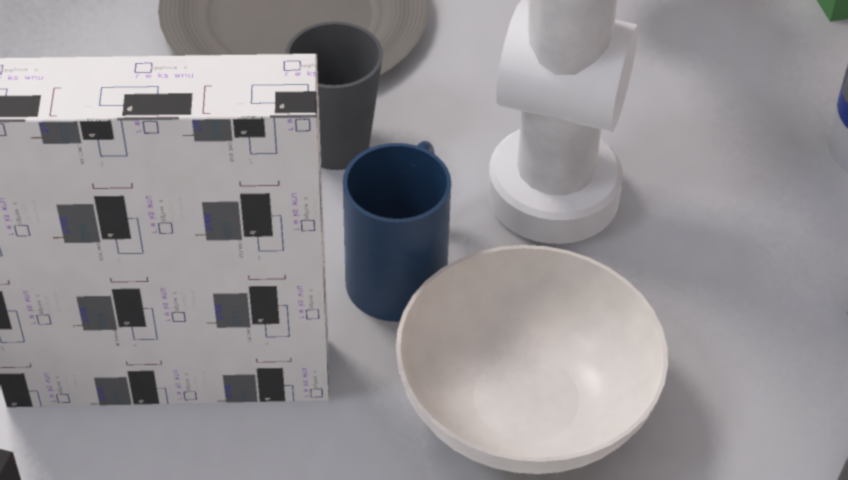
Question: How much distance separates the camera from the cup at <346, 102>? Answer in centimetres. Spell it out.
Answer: One hundred twenty-seven centimetres

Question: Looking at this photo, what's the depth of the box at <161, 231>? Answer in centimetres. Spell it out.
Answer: One hundred five centimetres

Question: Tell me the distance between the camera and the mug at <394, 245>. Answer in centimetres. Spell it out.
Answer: One hundred eighteen centimetres

